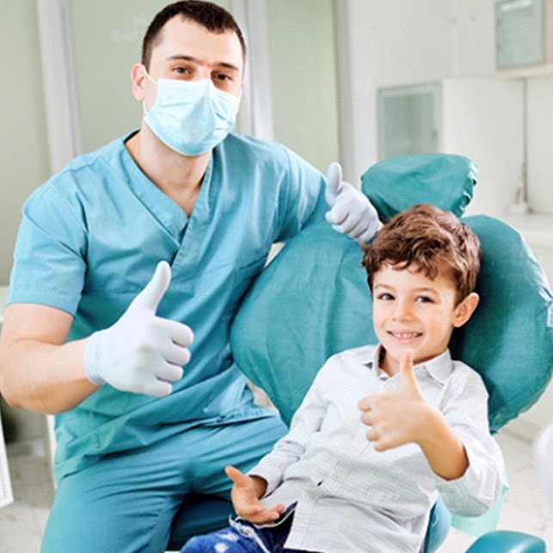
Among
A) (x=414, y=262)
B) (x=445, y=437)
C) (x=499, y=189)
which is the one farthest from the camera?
(x=499, y=189)

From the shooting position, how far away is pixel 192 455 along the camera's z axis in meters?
1.50

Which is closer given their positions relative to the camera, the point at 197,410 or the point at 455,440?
the point at 455,440

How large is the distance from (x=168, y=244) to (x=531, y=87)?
2.18 meters

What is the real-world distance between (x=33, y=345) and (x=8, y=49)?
1798mm

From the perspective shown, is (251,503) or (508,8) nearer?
(251,503)

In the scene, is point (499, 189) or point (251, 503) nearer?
point (251, 503)

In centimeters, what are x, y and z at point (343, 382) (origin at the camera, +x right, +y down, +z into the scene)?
(11, 17, 128)

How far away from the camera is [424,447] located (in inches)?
38.2

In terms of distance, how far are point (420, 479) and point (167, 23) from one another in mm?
1012

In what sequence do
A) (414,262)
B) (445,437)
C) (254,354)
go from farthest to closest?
(254,354)
(414,262)
(445,437)

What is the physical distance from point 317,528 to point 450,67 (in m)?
2.78

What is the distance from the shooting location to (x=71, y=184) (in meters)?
1.49

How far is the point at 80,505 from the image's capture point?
4.56 ft

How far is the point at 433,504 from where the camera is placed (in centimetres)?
119

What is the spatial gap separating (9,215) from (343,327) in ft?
6.06

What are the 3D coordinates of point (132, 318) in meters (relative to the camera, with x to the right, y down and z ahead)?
(-0.21, 0.06, 1.13)

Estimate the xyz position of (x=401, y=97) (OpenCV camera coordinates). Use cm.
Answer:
(52, -75, 326)

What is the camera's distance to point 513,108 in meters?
3.21

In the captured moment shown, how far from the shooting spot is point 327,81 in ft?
11.0

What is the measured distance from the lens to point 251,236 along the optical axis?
1593 mm

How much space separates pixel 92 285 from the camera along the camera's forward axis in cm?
151

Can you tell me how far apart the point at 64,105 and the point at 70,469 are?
1706 mm
